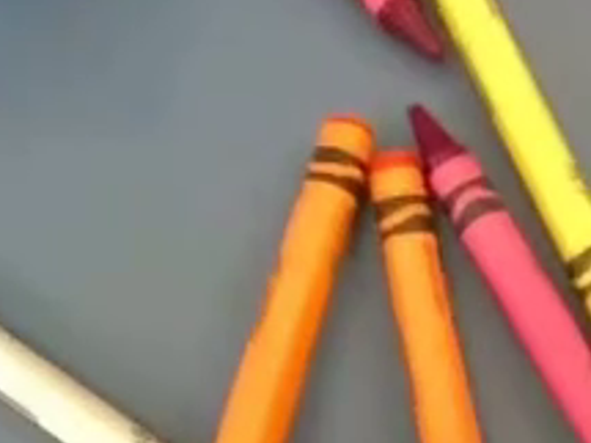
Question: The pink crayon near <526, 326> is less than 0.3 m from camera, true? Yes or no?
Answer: Yes.

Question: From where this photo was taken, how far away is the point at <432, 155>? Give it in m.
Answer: 0.140

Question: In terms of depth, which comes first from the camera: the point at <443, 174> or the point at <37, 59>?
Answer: point at <443, 174>

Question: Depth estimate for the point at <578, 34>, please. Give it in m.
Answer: 0.150

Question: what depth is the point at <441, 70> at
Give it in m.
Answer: 0.152

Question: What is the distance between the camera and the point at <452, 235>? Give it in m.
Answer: 0.140

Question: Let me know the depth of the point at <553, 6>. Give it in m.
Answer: 0.153

